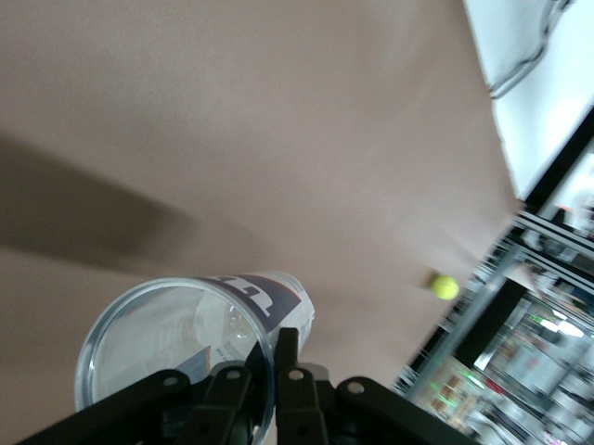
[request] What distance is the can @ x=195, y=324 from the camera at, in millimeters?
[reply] roughly 204 mm
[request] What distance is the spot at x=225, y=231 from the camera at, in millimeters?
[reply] roughly 406 mm
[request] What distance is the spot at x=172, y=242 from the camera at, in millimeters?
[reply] roughly 364 mm
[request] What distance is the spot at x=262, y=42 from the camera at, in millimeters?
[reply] roughly 321 mm
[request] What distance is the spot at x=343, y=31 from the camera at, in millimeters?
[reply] roughly 375 mm
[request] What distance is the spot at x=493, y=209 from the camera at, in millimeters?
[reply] roughly 1082 mm
